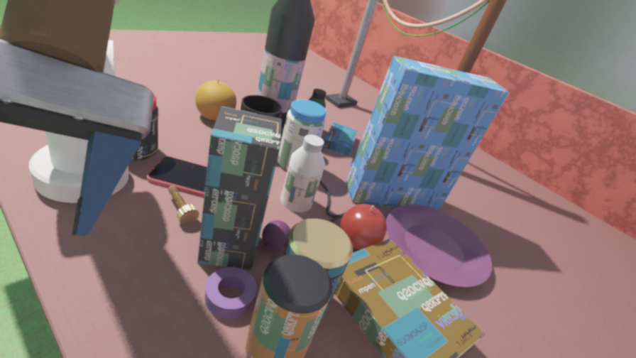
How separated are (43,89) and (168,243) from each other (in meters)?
0.31

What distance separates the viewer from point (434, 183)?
66.1 cm

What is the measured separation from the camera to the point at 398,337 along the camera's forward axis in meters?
0.42

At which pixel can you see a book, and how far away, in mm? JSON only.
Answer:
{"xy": [403, 307], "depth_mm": 454}

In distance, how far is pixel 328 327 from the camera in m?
0.44

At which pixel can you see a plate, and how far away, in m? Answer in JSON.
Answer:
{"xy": [439, 245], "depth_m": 0.620}

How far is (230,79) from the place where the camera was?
96.3 centimetres

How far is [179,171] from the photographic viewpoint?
0.59m

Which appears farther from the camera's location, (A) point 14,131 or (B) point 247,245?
(A) point 14,131

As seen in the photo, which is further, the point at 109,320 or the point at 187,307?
the point at 187,307

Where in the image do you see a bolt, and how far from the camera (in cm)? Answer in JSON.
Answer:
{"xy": [184, 210], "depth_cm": 50.1}

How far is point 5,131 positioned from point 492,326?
0.80 m

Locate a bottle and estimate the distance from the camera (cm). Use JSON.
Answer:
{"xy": [304, 175], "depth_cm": 55.9}

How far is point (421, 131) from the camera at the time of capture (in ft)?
1.93

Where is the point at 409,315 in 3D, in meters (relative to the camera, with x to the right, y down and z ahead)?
(0.112, 0.167, 0.447)

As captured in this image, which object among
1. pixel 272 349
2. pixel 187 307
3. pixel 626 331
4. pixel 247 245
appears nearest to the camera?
pixel 272 349

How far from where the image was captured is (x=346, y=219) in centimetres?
54.3

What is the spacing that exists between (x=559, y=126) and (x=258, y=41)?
96.3 cm

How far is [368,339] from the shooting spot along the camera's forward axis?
1.454ft

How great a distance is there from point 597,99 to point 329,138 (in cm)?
60.3

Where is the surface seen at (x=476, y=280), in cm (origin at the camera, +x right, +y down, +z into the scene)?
(24.1, 15.5, 55.3)
